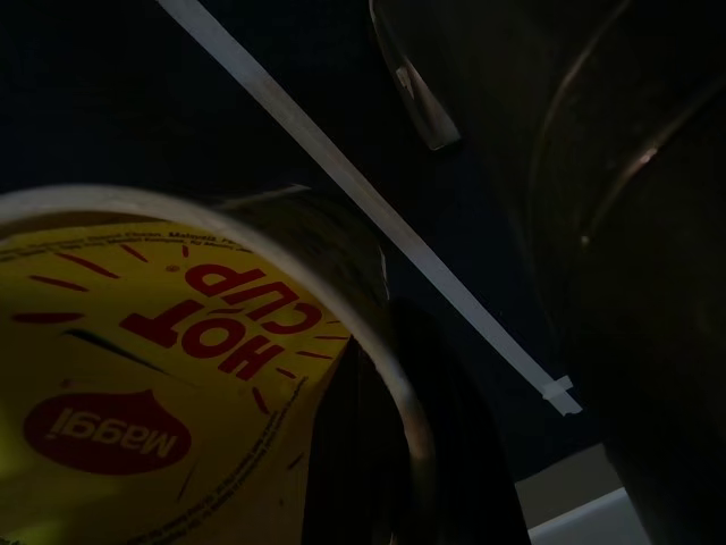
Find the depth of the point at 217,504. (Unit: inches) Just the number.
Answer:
4.1
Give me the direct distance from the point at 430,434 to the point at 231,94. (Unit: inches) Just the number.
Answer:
19.6
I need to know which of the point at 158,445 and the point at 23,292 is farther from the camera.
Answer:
point at 158,445
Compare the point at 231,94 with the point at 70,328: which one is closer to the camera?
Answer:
point at 70,328
